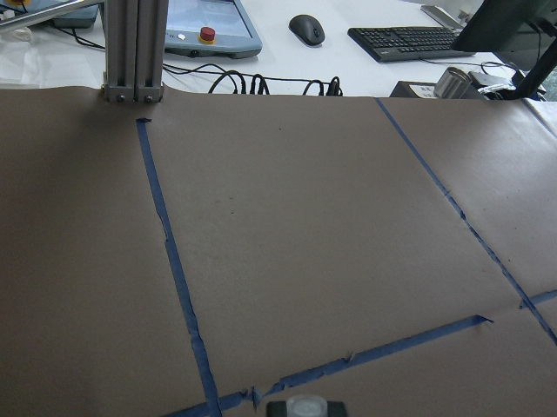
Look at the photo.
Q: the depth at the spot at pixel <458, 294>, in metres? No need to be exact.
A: 0.46
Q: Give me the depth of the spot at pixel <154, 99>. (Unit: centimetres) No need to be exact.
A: 51
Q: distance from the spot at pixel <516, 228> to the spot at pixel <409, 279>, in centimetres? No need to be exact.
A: 23
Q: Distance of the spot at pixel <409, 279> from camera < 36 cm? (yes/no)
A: No.
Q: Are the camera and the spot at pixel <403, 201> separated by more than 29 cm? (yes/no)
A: Yes.
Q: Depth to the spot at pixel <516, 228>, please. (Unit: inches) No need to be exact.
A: 23
